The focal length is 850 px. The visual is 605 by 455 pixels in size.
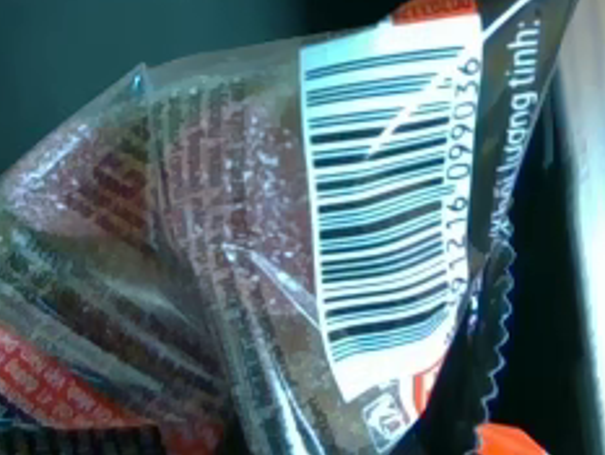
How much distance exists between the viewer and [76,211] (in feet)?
0.295

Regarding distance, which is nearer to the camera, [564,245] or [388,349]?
[388,349]

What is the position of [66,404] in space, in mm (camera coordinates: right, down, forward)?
(-25, 19, 94)

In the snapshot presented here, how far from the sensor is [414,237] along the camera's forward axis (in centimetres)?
8.2

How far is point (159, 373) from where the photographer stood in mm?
90

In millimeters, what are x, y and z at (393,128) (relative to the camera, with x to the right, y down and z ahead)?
(9, -9, 80)

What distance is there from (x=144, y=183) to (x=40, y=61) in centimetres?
16.1

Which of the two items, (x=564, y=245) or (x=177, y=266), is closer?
(x=177, y=266)

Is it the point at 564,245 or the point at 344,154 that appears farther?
the point at 564,245

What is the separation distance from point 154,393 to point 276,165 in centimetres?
2.9

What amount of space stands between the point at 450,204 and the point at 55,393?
0.154 ft

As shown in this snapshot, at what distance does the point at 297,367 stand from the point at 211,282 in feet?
0.037

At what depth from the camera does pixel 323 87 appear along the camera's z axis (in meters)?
0.079

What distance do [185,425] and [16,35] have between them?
17.0 cm

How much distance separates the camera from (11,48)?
0.229 metres

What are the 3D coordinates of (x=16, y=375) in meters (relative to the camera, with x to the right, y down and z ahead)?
(-0.031, 0.016, 0.094)

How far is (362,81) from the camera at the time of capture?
0.260 ft

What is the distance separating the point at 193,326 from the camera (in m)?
0.086

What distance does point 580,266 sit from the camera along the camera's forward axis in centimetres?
17.1

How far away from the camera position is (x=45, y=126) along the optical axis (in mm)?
231

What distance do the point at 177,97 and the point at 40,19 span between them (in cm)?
16.4
